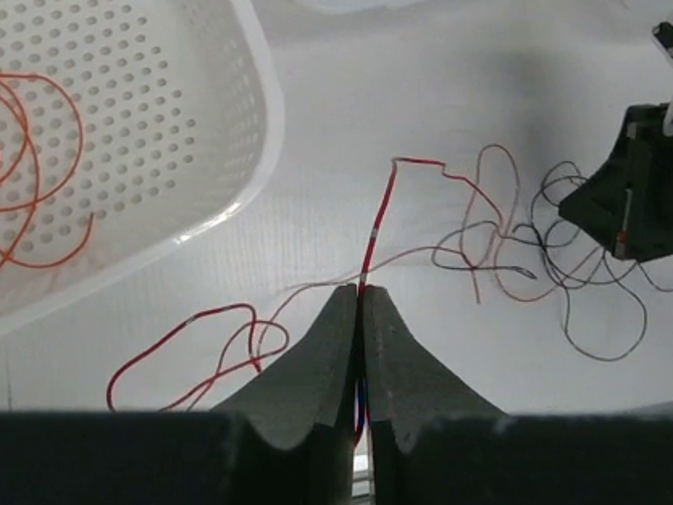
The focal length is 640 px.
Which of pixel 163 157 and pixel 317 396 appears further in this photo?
pixel 163 157

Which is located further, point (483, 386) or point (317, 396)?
point (483, 386)

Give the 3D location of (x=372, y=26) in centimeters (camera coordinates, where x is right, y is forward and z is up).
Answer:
(2.5, 47.0, 17.0)

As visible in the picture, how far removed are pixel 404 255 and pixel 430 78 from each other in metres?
0.139

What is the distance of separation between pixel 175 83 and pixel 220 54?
48mm

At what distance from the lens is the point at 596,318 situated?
0.522m

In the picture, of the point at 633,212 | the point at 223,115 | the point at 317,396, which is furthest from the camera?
the point at 223,115

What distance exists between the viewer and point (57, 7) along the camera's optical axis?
1.336ft

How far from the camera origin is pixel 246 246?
1.468 ft

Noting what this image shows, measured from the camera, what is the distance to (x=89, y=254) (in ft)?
1.338

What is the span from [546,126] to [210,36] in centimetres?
27.7

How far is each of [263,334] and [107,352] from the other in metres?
0.103

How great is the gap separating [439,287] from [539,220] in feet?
0.339

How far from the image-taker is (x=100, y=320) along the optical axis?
1.392 feet

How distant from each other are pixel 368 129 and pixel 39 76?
8.76 inches

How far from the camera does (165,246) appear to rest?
346mm

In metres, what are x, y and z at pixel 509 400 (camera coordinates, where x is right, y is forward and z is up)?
(0.135, 0.502, -0.118)

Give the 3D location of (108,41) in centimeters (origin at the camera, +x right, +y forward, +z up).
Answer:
(-15.1, 41.6, 13.9)

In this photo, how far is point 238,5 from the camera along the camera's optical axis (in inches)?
13.95

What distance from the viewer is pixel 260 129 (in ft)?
1.214

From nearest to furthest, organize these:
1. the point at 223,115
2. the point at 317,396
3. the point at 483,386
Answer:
the point at 317,396, the point at 223,115, the point at 483,386

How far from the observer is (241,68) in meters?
0.378

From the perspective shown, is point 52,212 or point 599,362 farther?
point 599,362
